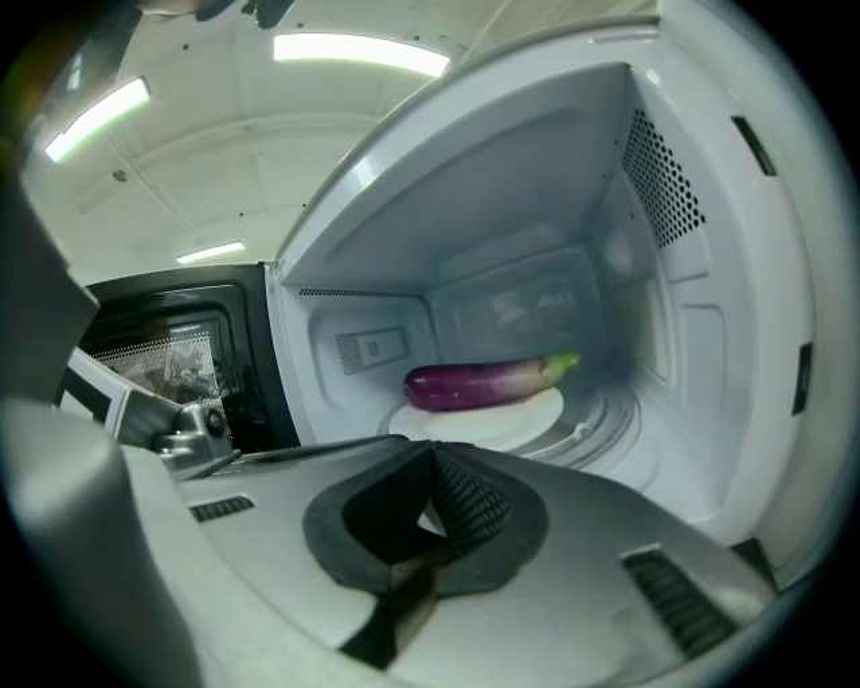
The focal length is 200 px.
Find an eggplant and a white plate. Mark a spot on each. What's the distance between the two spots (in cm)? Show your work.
Eggplant: at (461, 386), depth ≈ 17.4 cm
White plate: at (500, 429), depth ≈ 14.3 cm
Offset across the image ≈ 3.8 cm
Depth offset = 17.4 − 14.3 = 3.1 cm
Distance = √(offset across the image² + depth offset²) = √(3.8² + 3.1²) = 4.9 cm
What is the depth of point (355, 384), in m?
0.246
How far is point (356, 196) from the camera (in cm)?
9.4
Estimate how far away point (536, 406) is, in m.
0.145
